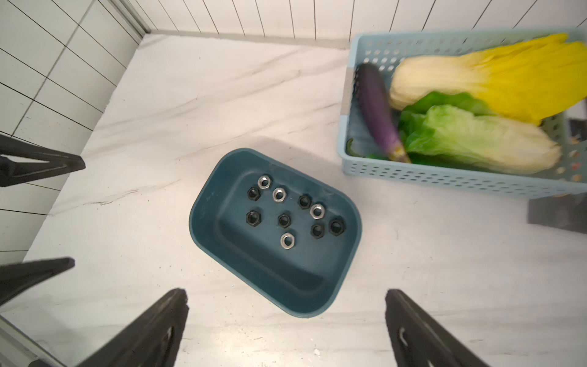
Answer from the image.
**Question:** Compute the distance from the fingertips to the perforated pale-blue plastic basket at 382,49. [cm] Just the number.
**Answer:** 39.0

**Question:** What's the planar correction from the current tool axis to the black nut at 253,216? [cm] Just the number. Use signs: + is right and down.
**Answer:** -6.0, 12.5

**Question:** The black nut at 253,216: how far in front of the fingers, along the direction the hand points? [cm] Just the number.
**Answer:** 24.3

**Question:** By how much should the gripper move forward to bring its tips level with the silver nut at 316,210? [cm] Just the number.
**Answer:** 23.4

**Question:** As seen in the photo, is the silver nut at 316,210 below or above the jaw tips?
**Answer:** above

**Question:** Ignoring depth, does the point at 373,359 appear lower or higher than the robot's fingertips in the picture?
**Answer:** lower

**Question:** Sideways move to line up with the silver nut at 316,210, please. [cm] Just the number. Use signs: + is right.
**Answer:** 5.0

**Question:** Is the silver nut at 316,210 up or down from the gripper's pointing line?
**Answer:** down

